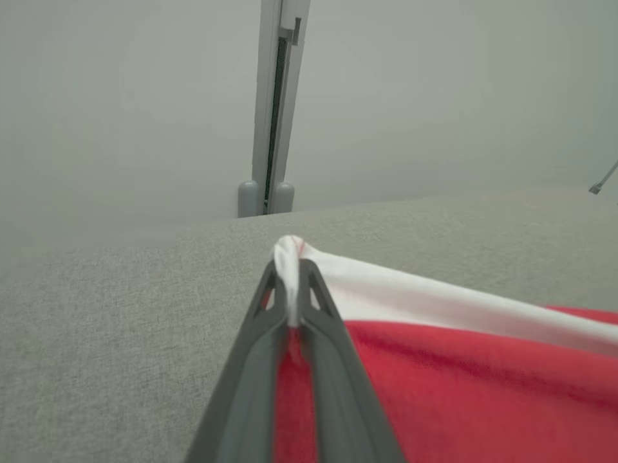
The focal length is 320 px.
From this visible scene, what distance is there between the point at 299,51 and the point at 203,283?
0.410 m

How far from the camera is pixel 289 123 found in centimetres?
54.8

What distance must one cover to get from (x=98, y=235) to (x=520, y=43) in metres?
0.864

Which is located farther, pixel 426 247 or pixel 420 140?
pixel 420 140

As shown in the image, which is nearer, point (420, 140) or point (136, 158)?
point (136, 158)

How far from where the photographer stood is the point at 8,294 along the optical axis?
7.41 inches

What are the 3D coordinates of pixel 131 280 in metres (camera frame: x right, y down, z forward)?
(-0.123, 0.034, 0.212)

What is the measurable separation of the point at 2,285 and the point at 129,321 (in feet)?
0.320

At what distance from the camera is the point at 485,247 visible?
0.999 feet

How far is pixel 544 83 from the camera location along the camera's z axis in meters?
0.699

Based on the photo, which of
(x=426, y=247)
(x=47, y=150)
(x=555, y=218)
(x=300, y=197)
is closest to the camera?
(x=426, y=247)

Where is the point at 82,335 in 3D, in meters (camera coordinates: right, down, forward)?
(-0.130, 0.060, 0.172)

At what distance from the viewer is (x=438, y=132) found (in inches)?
26.89

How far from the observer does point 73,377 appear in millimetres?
151

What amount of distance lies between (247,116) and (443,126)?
1.349ft

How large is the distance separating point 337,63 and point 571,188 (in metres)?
0.426

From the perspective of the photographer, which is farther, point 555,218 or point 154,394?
point 555,218

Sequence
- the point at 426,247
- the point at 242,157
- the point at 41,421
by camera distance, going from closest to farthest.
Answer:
the point at 41,421 < the point at 426,247 < the point at 242,157

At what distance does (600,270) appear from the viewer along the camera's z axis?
11.97 inches

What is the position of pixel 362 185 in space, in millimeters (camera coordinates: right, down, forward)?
(117, -99, 698)

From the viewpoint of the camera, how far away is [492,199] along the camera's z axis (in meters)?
0.417

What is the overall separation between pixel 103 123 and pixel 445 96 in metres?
0.602

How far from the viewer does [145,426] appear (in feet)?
0.452
